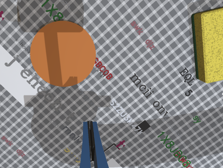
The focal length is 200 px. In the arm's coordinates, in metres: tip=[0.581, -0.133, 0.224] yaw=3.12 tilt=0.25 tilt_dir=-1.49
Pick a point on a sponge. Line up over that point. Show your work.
Sponge: at (211, 44)
Where the gripper would land: (85, 76)
Error right in the picture ≈ 0.165 m
Error up in the picture ≈ 0.051 m
Picture right, in the arm's axes = (cos(yaw), sin(yaw)) = (cos(3.12), sin(3.12)) = (-1.000, 0.022)
Picture up, in the arm's axes = (-sin(yaw), cos(yaw)) = (-0.022, -1.000)
Move = error right · picture right + error up · picture up = 0.165 · (-1.000, 0.022) + 0.051 · (-0.022, -1.000) = (-0.166, -0.047) m
Goal = tip + move = (0.581, -0.133) + (-0.166, -0.047) = (0.415, -0.180) m
Length of the move = √((-0.166)² + (-0.047)²) = 0.173 m
Lined up before moving (within 0.02 m)? 0.173 ≥ 0.02, so no
